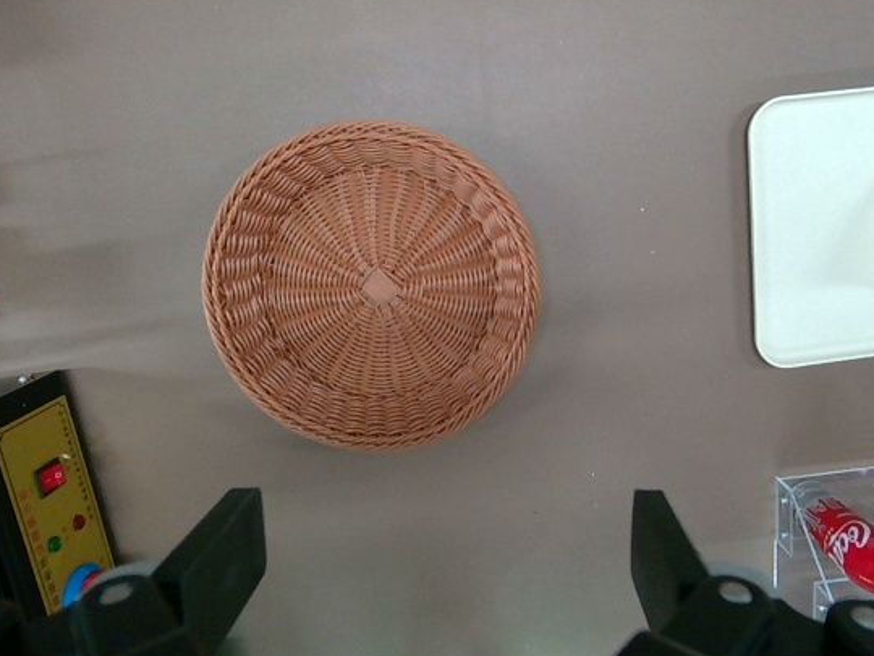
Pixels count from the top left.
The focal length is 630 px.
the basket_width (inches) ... 11.4
